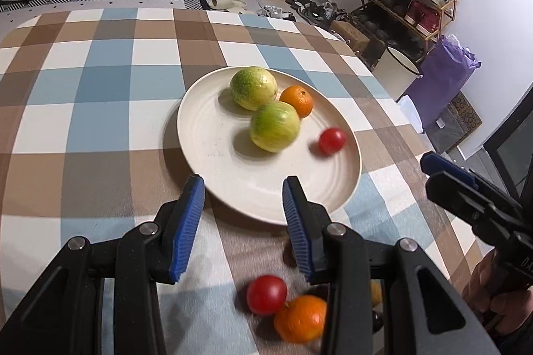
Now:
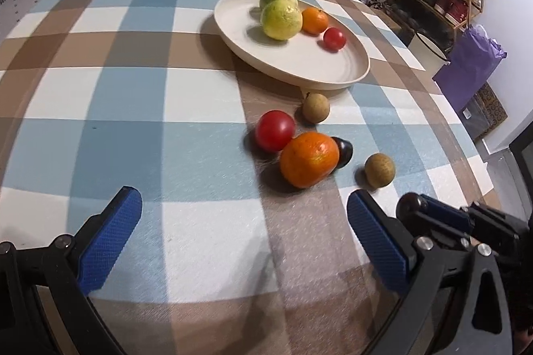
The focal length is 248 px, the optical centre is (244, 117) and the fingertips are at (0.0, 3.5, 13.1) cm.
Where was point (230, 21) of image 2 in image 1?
[198, 123]
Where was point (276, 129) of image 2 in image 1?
[268, 295]
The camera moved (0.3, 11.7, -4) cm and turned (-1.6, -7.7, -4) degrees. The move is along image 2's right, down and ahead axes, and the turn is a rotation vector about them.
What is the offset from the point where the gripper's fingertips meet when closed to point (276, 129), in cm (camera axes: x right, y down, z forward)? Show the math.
Same point in image 1: (268, 295)
Lens distortion: too large to triangulate
Depth by eye ≈ 17.7 cm
Right of the camera = (x − centre x) × depth / focal length = (276 − 244) × 17.7 / 248 = 2.3 cm
Down from the camera = (y − centre y) × depth / focal length = (129 − 117) × 17.7 / 248 = 0.9 cm
From the fingertips = (right, down, depth) − fingertips = (2.3, 0.9, 17.7) − (0.0, 3.5, 13.1) = (2.3, -2.6, 4.6) cm
If I closed now, would that point be between the fingertips? no
